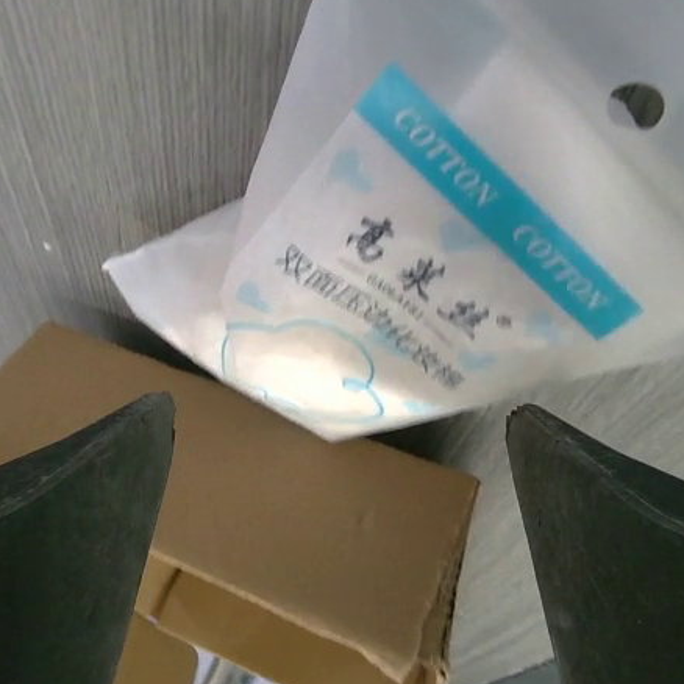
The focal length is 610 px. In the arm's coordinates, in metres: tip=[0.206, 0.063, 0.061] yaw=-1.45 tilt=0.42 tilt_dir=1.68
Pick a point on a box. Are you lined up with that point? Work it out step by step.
Box: at (305, 559)
Where the gripper would land: (348, 396)
Gap right in the image ≈ -0.004 m
Gap up in the image ≈ -0.060 m
Image right, in the arm's axes = (cos(yaw), sin(yaw)) = (cos(-1.45), sin(-1.45)) = (0.121, -0.993)
Image up, in the arm's axes = (-sin(yaw), cos(yaw)) = (0.993, 0.121)
Move = gap right × image right + gap up × image up = -0.004 × (0.121, -0.993) + (-0.060) × (0.993, 0.121) = (-0.060, -0.003) m
Target = tip + move = (0.206, 0.063) + (-0.060, -0.003) = (0.146, 0.060) m
Length of the move = √((-0.060)² + (-0.003)²) = 0.060 m
Lined up (within 0.02 m)? 0.060 ≥ 0.02, so no
